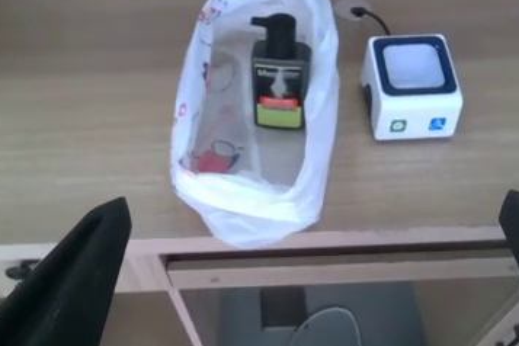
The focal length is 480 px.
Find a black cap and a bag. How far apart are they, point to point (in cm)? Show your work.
Black cap: pixel (279, 25), depth ≈ 47.5 cm
Bag: pixel (260, 207), depth ≈ 43.5 cm
Offset across the image ≈ 18.4 cm
Depth offset = 47.5 - 43.5 = 4.0 cm
Total distance = √(offset across the image² + depth offset²) = √(18.4² + 4.0²) = 18.8 cm
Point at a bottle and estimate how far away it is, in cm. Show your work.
Location: (279, 54)
Opposite edges: (252, 71), (308, 71)
Size in the image = 308 - 252 = 56 px
True size ≈ 6.0 cm
Distance = focal length · true size / size in the image = 480 · 6.0 / 56 = 51.4 cm
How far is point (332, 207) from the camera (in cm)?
51.5
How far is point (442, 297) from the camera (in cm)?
103.0
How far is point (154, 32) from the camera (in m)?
0.69
